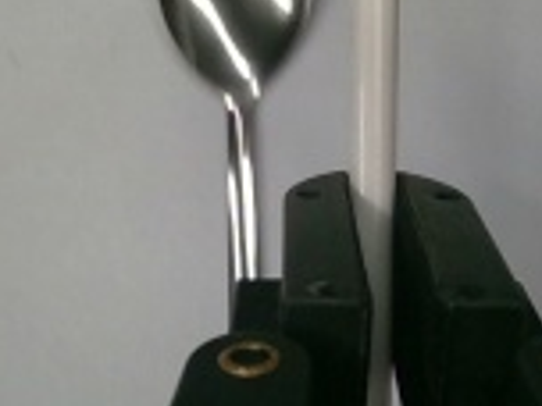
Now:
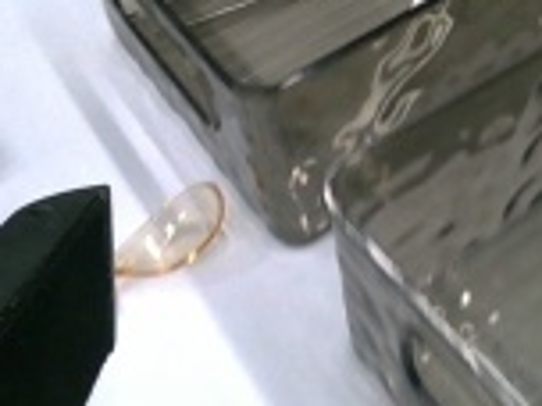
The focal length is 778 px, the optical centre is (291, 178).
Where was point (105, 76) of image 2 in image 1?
out of view
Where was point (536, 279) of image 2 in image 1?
out of view
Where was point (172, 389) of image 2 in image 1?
out of view
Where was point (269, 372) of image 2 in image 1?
out of view
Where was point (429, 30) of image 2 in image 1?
out of view
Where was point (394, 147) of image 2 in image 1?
out of view
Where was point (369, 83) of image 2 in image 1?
out of view
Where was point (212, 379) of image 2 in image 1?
out of view
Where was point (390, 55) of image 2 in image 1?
out of view
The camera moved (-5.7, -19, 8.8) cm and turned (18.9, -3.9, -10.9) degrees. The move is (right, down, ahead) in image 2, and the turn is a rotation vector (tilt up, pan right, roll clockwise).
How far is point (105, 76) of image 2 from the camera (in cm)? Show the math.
Match in image 1: out of view, so can't triangulate
Depth by eye ≈ 33.1 cm
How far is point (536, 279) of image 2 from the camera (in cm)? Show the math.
Match in image 1: out of view, so can't triangulate
Depth by eye ≈ 24.2 cm
